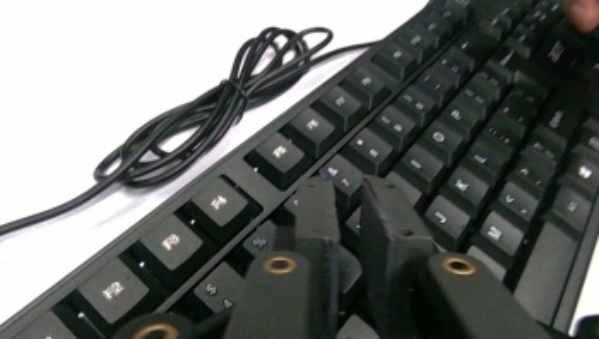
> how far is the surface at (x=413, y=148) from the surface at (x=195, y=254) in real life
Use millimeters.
Approx. 91mm
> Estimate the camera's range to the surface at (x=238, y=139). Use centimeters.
Approx. 16.3cm
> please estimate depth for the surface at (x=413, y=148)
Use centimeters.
Approx. 14.7cm
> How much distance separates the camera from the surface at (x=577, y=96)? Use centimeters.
Approx. 19.0cm
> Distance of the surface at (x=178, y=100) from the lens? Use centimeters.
Approx. 17.0cm
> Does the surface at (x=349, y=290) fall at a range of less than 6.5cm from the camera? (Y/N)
N
